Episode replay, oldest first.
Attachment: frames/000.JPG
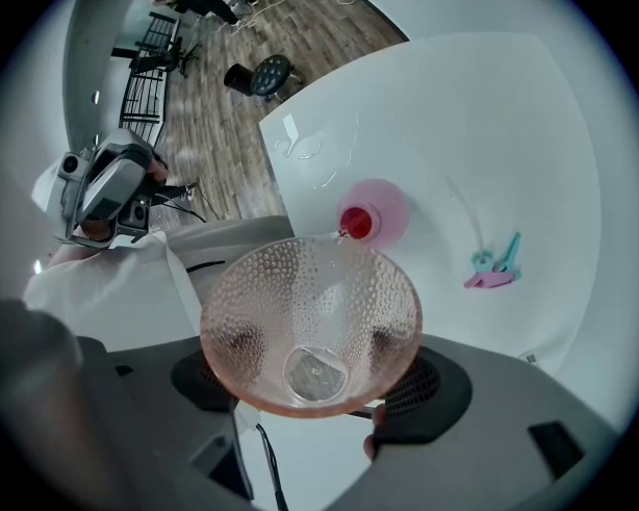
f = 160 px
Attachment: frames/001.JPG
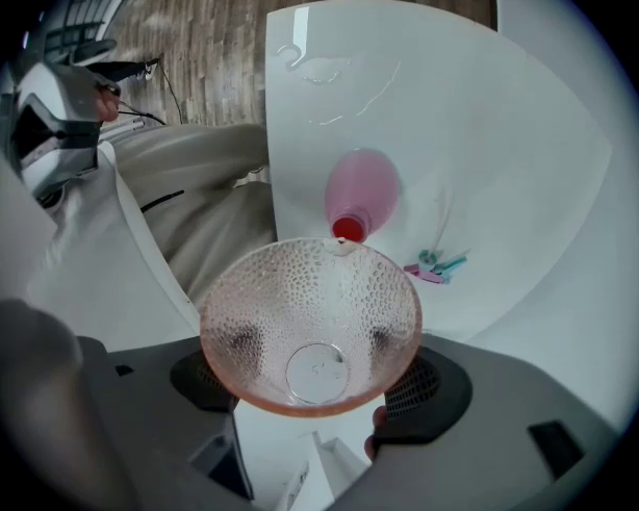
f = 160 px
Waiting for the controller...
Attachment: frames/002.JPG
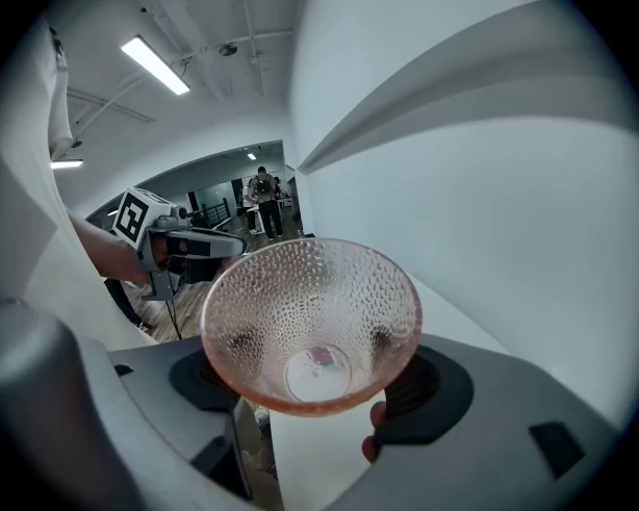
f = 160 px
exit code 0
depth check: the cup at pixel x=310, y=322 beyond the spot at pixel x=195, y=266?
No.
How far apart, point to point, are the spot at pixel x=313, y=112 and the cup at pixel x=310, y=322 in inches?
64.2 inches.
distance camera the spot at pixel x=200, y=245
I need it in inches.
6.9 inches.
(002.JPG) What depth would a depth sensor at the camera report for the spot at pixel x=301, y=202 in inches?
134.9 inches.
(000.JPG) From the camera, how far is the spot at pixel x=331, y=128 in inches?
8.4 inches.
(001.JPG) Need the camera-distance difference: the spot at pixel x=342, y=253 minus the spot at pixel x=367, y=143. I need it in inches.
-3.2 inches.
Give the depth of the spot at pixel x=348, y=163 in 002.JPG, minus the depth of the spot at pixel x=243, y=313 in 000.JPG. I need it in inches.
40.7 inches.
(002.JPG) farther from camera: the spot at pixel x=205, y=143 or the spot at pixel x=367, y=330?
The spot at pixel x=205, y=143.
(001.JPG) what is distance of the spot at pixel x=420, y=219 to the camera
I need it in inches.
8.7 inches.
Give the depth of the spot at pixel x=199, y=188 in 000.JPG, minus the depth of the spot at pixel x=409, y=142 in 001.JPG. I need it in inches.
60.7 inches.
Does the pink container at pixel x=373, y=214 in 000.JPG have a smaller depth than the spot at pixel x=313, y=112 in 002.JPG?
Yes.
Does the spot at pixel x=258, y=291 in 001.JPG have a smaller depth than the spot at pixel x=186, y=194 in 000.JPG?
Yes.
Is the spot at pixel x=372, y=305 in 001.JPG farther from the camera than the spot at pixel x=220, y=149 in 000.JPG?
No.
